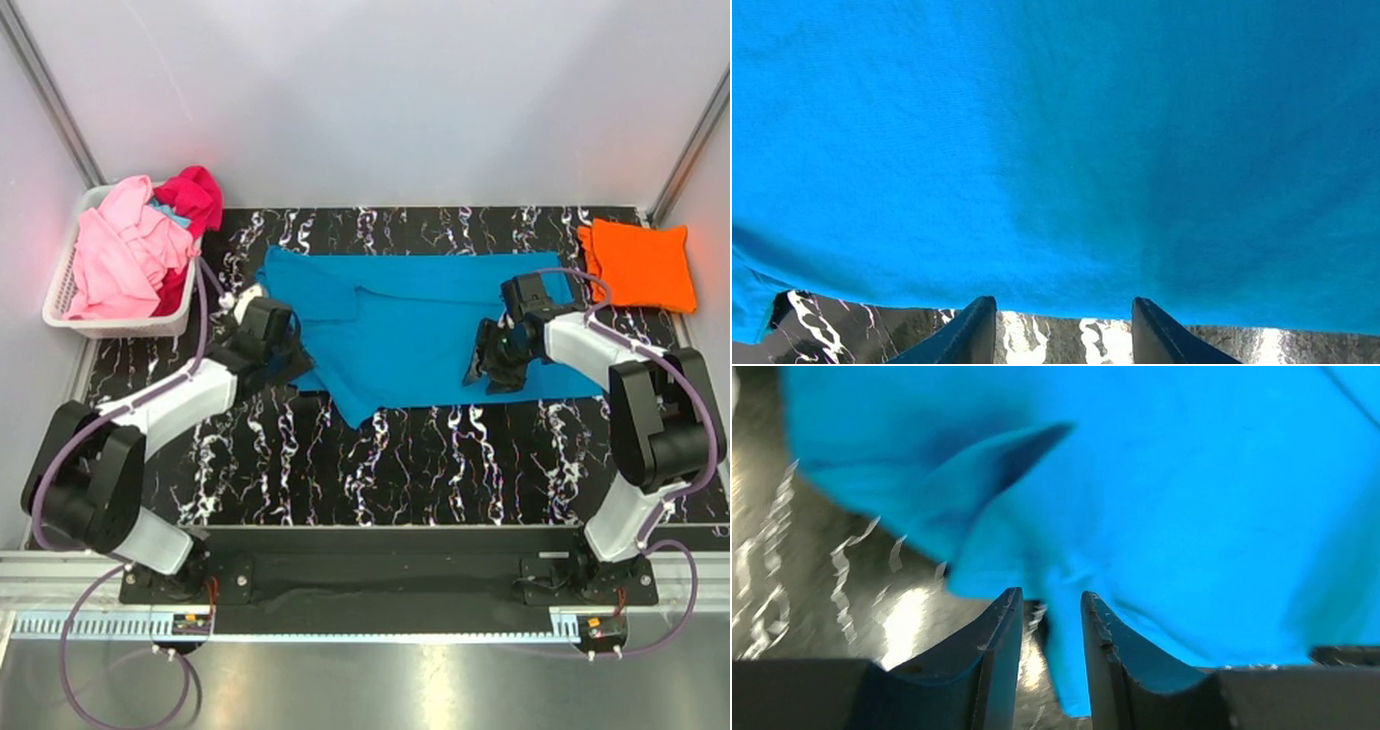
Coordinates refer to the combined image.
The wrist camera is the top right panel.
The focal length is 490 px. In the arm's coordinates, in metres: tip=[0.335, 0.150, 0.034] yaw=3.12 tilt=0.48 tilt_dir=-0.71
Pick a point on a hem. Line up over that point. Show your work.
Hem: at (1075, 296)
Going straight down, the gripper lands at: (1087, 268)
Offset right in the image ≈ -0.005 m
Offset up in the image ≈ -0.013 m
Image right, in the arm's axes = (cos(yaw), sin(yaw)) = (cos(3.12), sin(3.12)) = (-1.000, 0.022)
Image up, in the arm's axes = (-sin(yaw), cos(yaw)) = (-0.022, -1.000)
Move = offset right × image right + offset up × image up = -0.005 × (-1.000, 0.022) + (-0.013) × (-0.022, -1.000) = (0.005, 0.013) m
Goal = tip + move = (0.335, 0.150) + (0.005, 0.013) = (0.340, 0.163) m
Length of the move = √(0.005² + 0.013²) = 0.014 m
Already lined up (within 0.02 m)? 0.014 < 0.02, so yes
